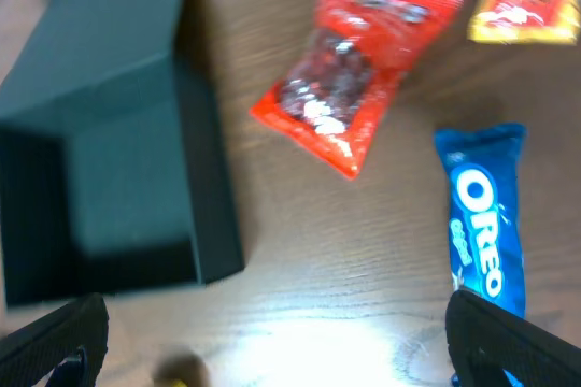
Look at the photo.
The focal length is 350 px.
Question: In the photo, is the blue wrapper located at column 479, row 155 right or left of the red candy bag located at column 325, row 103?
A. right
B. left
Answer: A

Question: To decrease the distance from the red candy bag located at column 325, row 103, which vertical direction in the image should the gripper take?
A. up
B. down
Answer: A

